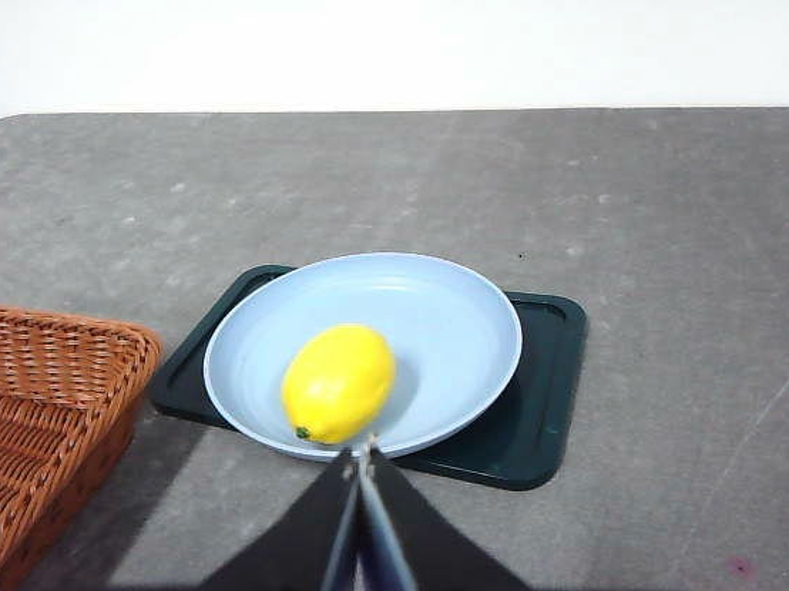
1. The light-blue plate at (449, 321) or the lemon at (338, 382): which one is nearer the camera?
The lemon
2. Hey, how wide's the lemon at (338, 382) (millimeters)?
72 millimeters
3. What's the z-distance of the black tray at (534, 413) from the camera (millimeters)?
371 millimeters
